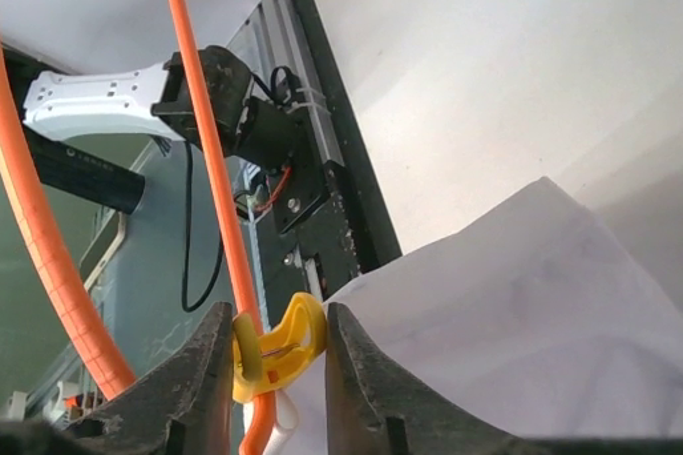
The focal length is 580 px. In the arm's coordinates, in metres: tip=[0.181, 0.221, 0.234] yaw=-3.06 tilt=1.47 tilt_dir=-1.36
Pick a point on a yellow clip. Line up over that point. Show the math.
Yellow clip: pixel (279, 343)
Spot straight below the gripper: (606, 409)
Error right in the picture ~ 0.005 m, after correcting for the viewing angle (in raw pixels, the point is left of the landing spot)
Error up in the picture ~ -0.011 m, after correcting for the viewing angle (in raw pixels, the point is above the landing spot)
Picture right, in the arm's axes = (cos(yaw), sin(yaw)) = (cos(-3.06), sin(-3.06)) = (-0.997, -0.082)
Picture up, in the arm's axes = (-sin(yaw), cos(yaw)) = (0.082, -0.997)
Move = error right * picture right + error up * picture up = 0.005 * (-0.997, -0.082) + (-0.011) * (0.082, -0.997) = (-0.006, 0.011) m
New position = tip + move = (0.181, 0.221) + (-0.006, 0.011) = (0.175, 0.232) m
Length of the move = sqrt((-0.006)**2 + 0.011**2) = 0.013 m
Lined up before the move (within 0.02 m)? 0.013 < 0.02, so yes
